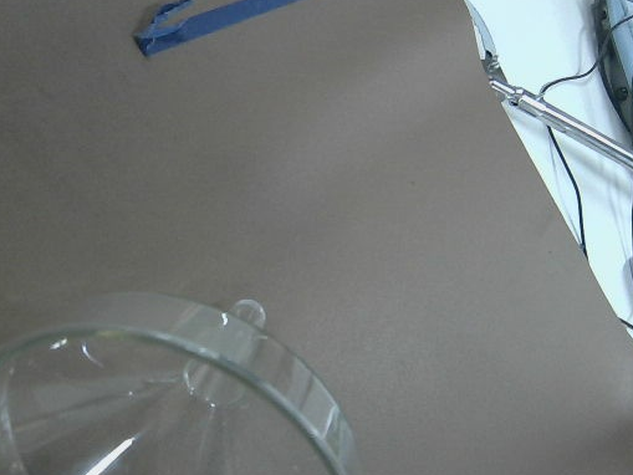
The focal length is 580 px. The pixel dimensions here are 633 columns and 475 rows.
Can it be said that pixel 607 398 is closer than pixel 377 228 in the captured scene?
No

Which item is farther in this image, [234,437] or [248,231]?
[248,231]

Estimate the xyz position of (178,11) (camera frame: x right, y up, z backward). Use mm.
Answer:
(-63, 104, -262)

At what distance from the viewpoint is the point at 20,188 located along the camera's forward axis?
0.204 metres

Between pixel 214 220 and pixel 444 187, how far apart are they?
0.507 feet

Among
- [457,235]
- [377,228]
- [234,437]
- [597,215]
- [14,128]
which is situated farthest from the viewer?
[597,215]

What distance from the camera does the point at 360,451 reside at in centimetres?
26.4

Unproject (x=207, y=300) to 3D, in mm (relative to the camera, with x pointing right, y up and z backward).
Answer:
(-45, -26, -237)

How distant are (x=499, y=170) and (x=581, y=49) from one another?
453 mm

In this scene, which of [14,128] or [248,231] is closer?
[14,128]

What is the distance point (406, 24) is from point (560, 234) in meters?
0.175

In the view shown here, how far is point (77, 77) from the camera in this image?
0.742 feet

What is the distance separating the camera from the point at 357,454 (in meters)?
0.263

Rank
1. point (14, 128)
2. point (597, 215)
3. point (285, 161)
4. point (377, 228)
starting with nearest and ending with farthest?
point (14, 128) < point (285, 161) < point (377, 228) < point (597, 215)

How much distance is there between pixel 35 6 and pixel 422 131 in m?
0.214

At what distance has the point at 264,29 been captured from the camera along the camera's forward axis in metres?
0.290

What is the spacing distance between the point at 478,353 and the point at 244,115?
0.600 feet

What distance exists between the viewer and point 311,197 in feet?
0.928

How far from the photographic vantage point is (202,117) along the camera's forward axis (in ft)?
0.842

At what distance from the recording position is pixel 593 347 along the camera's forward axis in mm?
393

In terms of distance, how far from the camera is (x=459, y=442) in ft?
0.993

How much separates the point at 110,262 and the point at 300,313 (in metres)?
0.089

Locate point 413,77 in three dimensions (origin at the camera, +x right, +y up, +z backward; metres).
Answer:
(0.058, 0.096, -0.350)
